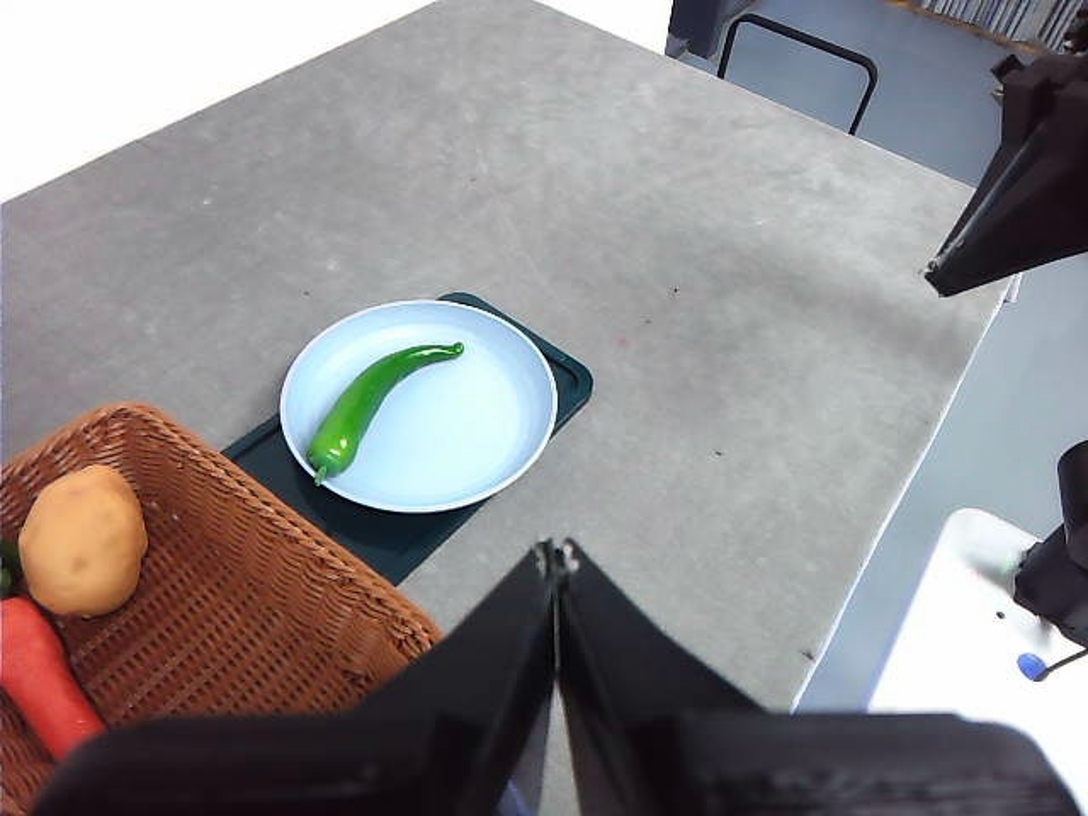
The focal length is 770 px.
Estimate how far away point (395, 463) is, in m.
0.572
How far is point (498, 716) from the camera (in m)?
0.079
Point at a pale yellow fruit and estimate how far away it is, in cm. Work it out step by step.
Pixel: (85, 536)
Edges: (68, 474), (98, 614)
Size in the image = √((98 - 68)² + (614 - 474)²) = 143 px
True size ≈ 8.5 cm
Depth = focal length × true size / size in the image = 770 × 8.5 / 143 = 45.8 cm
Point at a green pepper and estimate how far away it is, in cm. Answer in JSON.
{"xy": [334, 446], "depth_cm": 54.4}
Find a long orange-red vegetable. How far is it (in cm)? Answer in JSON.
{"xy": [39, 684], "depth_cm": 40.7}
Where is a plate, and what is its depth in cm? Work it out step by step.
Pixel: (463, 425)
Edges: (281, 407), (556, 407)
Size in the image = 556 - 281 = 275 px
True size ≈ 20.6 cm
Depth = focal length × true size / size in the image = 770 × 20.6 / 275 = 57.7 cm
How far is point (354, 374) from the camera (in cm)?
61.7
